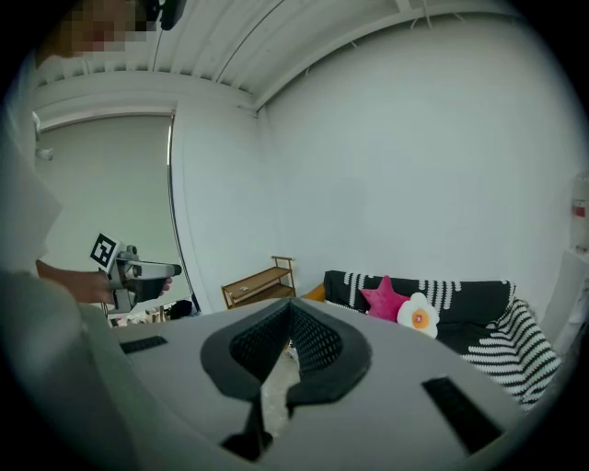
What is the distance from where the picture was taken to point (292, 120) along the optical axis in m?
1.373

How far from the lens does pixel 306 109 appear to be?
1219 mm

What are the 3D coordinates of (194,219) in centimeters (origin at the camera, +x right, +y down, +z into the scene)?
(-89.9, -10.1, 112.3)

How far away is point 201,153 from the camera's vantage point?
1160 mm

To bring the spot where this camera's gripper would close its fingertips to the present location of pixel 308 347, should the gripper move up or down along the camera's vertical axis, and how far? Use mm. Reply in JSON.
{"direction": "down", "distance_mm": 20}

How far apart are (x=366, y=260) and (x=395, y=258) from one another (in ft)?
0.753

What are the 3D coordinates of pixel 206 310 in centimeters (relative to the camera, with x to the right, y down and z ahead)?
(-82.7, 77.0, 110.6)

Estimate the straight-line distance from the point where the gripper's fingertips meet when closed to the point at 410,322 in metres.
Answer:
1.067

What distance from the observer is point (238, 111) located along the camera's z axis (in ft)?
4.755

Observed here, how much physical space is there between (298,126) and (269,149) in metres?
0.481

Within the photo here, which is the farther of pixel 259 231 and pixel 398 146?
pixel 259 231

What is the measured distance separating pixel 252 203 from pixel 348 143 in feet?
3.768

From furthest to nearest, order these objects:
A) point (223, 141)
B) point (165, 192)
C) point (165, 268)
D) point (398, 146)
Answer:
point (223, 141) > point (165, 192) > point (398, 146) > point (165, 268)

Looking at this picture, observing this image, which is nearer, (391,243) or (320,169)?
(391,243)

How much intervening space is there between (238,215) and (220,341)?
1.495 meters

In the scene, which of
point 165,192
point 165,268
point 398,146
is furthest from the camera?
point 165,192

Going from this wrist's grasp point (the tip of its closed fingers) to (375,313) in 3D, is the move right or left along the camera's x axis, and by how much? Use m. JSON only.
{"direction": "right", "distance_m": 0.591}

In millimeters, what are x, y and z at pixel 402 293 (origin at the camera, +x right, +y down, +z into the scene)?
(800, 464, 810)

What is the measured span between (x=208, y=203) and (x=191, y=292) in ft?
2.911

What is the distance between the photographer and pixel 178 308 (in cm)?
97.6

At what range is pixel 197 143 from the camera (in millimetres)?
1128

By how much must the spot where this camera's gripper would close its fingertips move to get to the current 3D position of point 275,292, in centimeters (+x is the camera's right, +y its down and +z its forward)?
(-18.3, 64.0, 135.0)

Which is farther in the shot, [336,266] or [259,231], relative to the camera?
[259,231]

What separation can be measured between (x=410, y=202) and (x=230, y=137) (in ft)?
6.194

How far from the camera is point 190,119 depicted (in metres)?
1.043

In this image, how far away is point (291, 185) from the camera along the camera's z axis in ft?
4.936

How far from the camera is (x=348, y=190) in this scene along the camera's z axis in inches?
43.35
